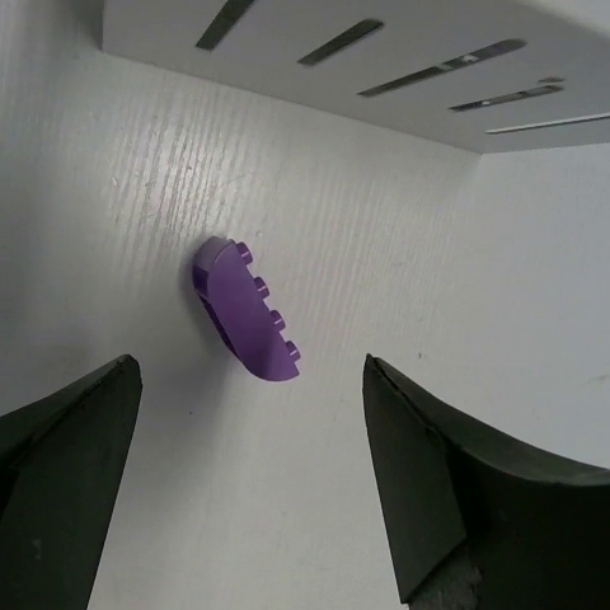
Prompt: The purple lego at (233, 295): how long, in metres? Number only.
Response: 0.065

Prompt: Hey, how wide's the purple lego at (233, 295), in metres? Number only.
Response: 0.021

